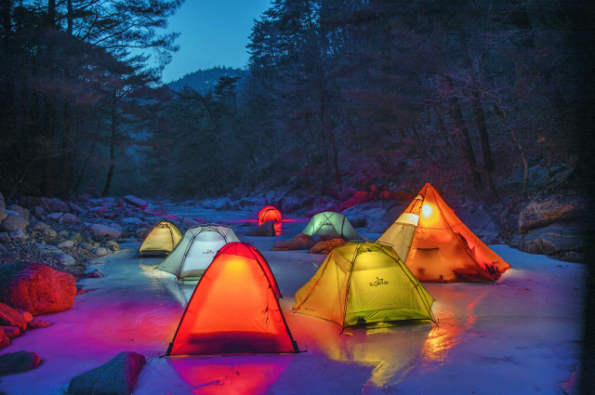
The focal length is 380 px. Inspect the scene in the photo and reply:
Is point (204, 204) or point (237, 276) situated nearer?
point (237, 276)

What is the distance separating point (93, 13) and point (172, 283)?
1955 cm

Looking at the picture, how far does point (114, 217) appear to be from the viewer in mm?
23078

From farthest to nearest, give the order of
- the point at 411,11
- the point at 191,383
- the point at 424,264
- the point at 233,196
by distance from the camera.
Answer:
the point at 233,196
the point at 411,11
the point at 424,264
the point at 191,383

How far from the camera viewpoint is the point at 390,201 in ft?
79.2

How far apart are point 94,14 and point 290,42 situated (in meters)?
24.0

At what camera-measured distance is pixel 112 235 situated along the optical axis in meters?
17.0

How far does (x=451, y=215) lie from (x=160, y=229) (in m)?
9.75

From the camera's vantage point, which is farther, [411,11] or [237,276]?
[411,11]

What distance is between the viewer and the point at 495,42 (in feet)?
43.6

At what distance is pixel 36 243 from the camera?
12414 millimetres

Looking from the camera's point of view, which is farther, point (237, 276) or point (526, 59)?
point (526, 59)

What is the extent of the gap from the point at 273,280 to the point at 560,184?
10.7 m

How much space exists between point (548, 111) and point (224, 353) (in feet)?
45.6

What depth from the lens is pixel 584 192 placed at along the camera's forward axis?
11.7m

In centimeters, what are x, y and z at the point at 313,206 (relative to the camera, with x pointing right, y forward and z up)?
(135, 3109, -77)

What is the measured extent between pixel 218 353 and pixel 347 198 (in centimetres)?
2412

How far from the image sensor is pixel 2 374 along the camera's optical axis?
15.0ft

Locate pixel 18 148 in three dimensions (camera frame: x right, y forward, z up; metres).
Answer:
(-13.87, 18.66, 2.45)

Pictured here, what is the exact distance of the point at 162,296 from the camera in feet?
27.4

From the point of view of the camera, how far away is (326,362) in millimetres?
4992

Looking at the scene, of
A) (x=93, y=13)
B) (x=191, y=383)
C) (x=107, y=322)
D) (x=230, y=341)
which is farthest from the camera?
(x=93, y=13)

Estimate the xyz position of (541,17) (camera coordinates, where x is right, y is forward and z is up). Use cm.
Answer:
(875, 1348, 647)
